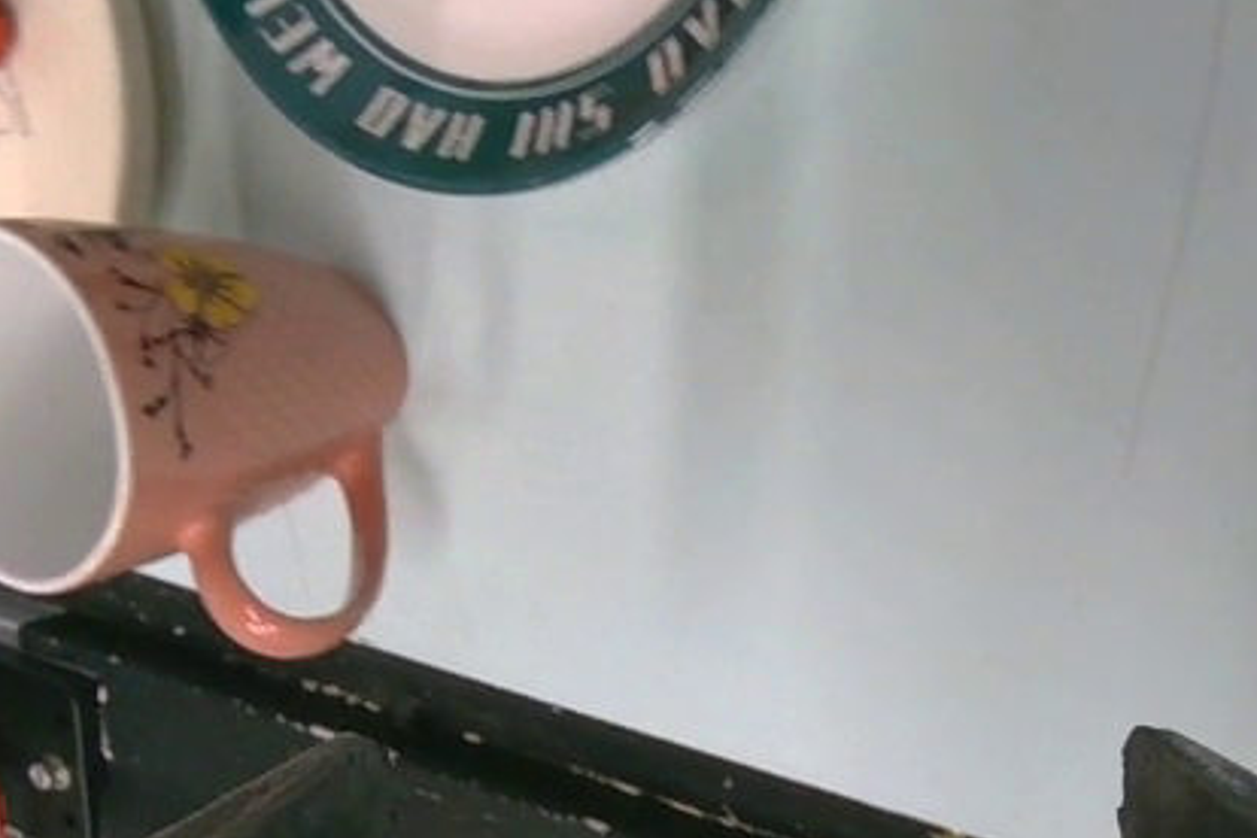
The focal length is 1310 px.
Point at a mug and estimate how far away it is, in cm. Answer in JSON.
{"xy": [135, 374], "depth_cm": 27.0}
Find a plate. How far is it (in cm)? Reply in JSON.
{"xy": [484, 62], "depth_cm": 31.5}
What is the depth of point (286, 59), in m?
0.328
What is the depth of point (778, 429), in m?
0.314
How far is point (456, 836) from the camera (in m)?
0.396
